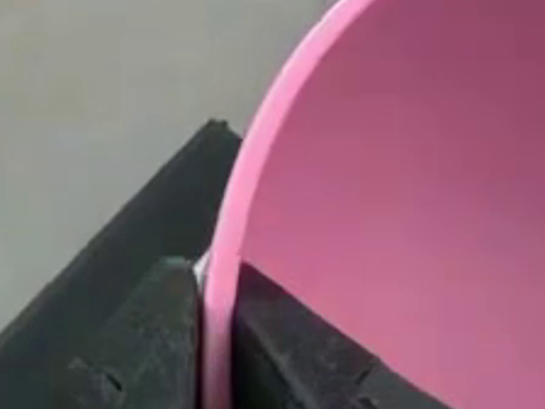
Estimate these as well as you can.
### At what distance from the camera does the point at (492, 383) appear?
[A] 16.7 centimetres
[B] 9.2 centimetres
A

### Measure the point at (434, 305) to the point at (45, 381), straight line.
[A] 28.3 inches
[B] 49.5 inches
A

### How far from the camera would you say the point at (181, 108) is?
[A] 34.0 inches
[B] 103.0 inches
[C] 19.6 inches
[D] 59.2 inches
D

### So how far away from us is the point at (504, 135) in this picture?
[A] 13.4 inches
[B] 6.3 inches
B

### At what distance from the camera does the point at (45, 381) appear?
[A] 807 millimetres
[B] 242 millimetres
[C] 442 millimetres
A

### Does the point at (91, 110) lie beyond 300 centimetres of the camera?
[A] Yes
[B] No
B

